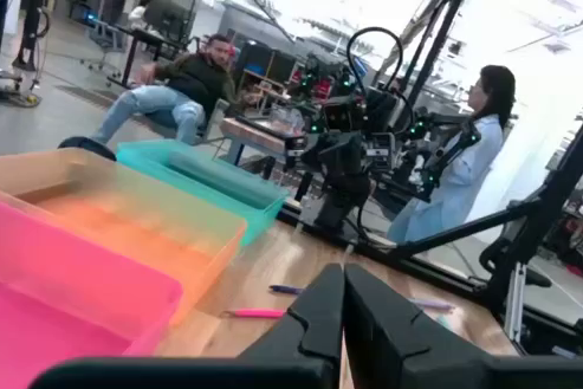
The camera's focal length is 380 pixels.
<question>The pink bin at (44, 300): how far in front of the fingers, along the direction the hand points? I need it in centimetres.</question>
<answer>18.8 cm.</answer>
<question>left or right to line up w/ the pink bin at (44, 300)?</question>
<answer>Left.</answer>
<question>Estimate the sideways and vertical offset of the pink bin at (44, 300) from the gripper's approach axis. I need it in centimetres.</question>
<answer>Left by 24.5 cm, then down by 12.6 cm.</answer>
